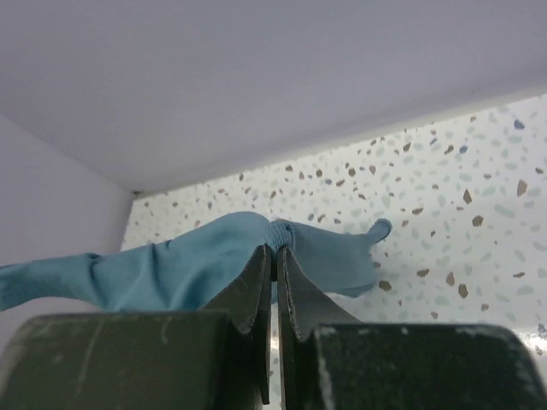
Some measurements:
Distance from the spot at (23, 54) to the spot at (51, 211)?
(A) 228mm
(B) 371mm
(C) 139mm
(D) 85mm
B
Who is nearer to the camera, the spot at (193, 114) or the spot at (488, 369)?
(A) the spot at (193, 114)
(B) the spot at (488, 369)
B
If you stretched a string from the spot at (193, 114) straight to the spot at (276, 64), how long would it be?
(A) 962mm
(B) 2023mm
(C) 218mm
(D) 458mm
C
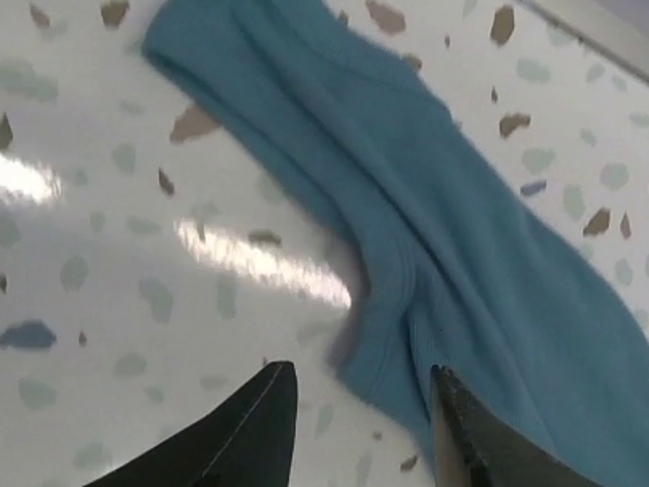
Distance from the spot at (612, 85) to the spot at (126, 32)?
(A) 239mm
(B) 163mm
A
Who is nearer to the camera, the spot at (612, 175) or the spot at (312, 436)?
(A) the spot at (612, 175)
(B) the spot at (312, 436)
B
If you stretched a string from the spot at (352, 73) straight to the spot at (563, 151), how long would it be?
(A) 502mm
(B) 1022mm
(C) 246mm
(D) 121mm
D
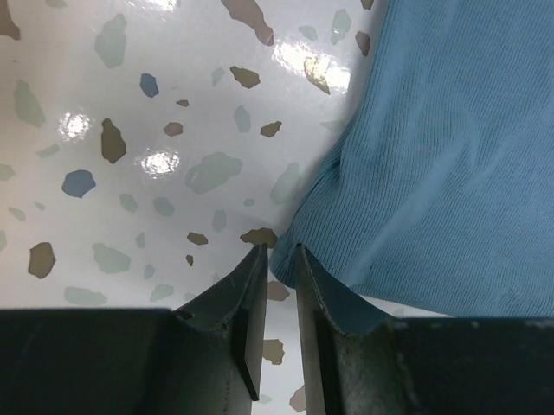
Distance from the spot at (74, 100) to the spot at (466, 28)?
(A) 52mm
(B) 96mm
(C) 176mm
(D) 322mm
C
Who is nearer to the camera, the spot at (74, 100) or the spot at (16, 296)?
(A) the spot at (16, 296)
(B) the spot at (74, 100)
B
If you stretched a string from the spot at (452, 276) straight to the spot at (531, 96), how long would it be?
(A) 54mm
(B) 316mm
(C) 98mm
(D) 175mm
C
